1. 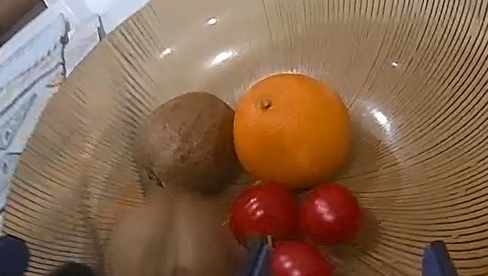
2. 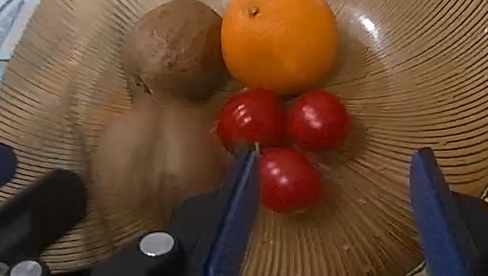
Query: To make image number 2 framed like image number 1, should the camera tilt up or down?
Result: up
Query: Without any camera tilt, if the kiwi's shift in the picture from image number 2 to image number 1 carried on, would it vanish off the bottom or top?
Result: bottom
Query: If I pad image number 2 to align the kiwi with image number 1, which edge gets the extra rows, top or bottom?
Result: top
